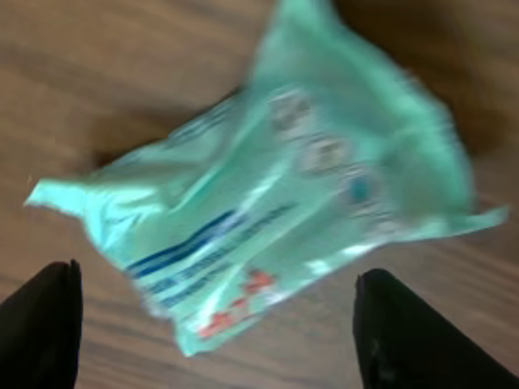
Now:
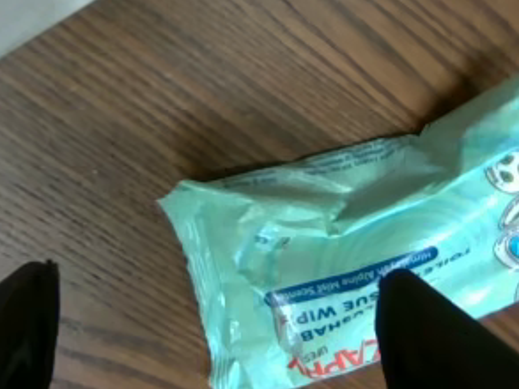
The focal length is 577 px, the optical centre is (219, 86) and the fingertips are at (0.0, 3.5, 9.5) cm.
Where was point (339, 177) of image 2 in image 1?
[195, 145]
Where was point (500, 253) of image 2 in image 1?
[333, 201]
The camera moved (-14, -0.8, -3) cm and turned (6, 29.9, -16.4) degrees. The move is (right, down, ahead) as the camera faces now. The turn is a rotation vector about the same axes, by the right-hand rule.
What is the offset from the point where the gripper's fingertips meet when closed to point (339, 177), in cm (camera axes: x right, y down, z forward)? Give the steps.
Match in image 1: (195, 145)
Lens distortion: small
With the camera's turn undone = (195, 145) rotated by (-6, -29.9, 16.4) degrees = (-176, 164)
Parallax in x = -176 − 339 = -515 px
Pixels from centre = -176 − 219 = -395 px
Depth = (focal length × move right − pixels from centre × move ahead) / parallax = (577 × (-14) − (-395) × (-3)) / (-515) = (-8078 − 1185) / (-515) = -9263 / (-515) = 18.0 cm
Right of the camera = (x − centre x) × depth / focal length = (339 − 219) × 18.0 / 577 = 3.7 cm
Down from the camera = (y − centre y) × depth / focal length = (177 − 86) × 18.0 / 577 = 2.8 cm
From the fingertips = (right, down, depth) − fingertips = (3.7, 2.8, 18.0) − (0.0, 3.5, 9.5) = (3.7, -0.7, 8.5) cm
If I closed now, would that point be between the fingertips? no
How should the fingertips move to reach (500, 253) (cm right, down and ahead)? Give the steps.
Match in image 1: (333, 201)
Lens distortion: small
With the camera's turn undone = (333, 201) rotated by (-6, -29.9, 16.4) degrees = (-25, 258)
Parallax in x = -25 − 500 = -525 px
Pixels from centre = -25 − 219 = -244 px
Depth = (focal length × move right − pixels from centre × move ahead) / parallax = (577 × (-14) − (-244) × (-3)) / (-525) = (-8078 − 732) / (-525) = -8810 / (-525) = 16.8 cm
Right of the camera = (x − centre x) × depth / focal length = (500 − 219) × 16.8 / 577 = 8.2 cm
Down from the camera = (y − centre y) × depth / focal length = (253 − 86) × 16.8 / 577 = 4.9 cm
From the fingertips = (right, down, depth) − fingertips = (8.2, 4.9, 16.8) − (0.0, 3.5, 9.5) = (8.2, 1.4, 7.3) cm
If I closed now, would that point be between the fingertips? no
